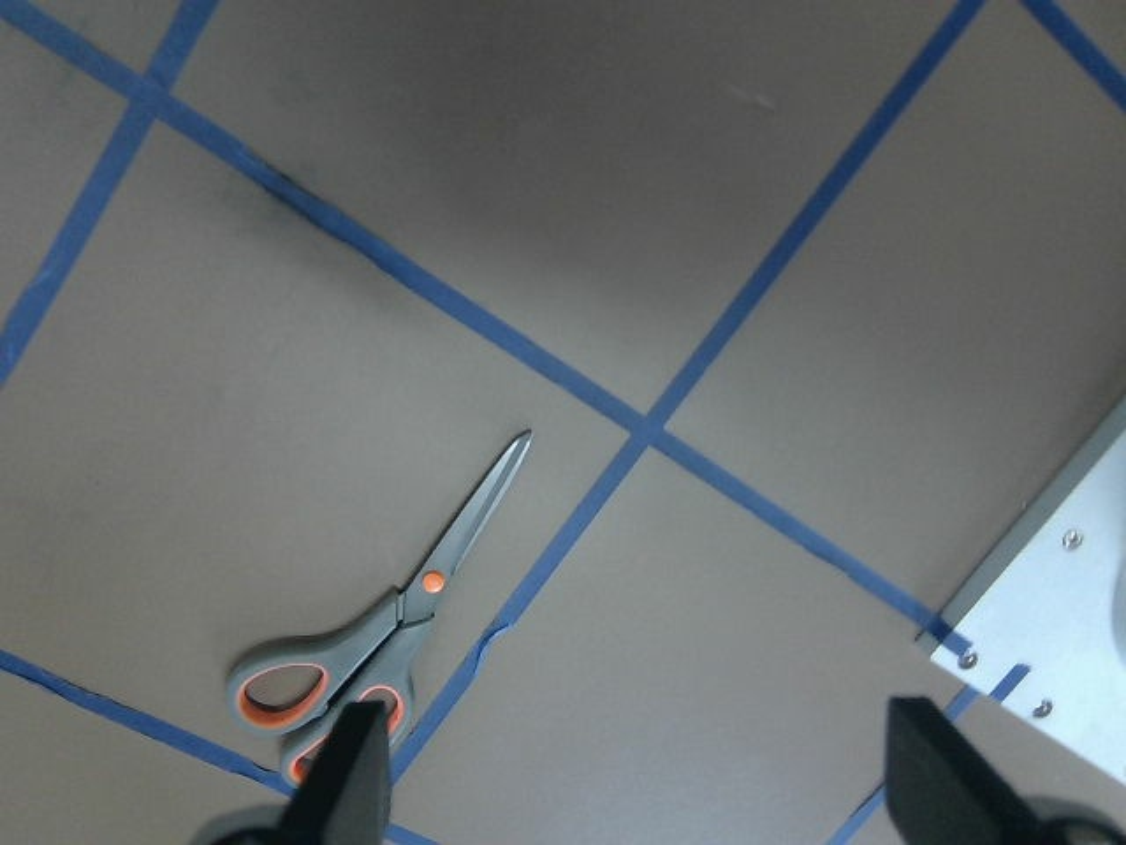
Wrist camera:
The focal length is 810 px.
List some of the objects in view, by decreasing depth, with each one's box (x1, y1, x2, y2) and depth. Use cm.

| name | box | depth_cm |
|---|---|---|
| white metal plate | [932, 403, 1126, 783] | 41.1 |
| gray scissors | [227, 431, 531, 785] | 37.1 |

